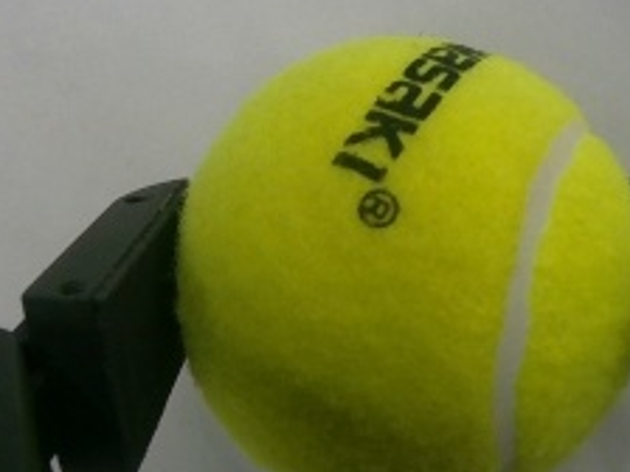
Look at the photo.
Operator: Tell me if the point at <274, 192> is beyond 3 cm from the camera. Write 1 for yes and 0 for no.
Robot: 1
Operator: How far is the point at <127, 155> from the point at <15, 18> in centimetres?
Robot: 4
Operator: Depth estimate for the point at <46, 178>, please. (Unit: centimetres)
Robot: 14
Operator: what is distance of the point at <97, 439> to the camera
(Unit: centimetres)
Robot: 8
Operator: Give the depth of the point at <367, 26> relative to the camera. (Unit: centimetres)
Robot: 13
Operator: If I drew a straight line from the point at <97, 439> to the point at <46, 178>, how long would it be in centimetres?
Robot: 8
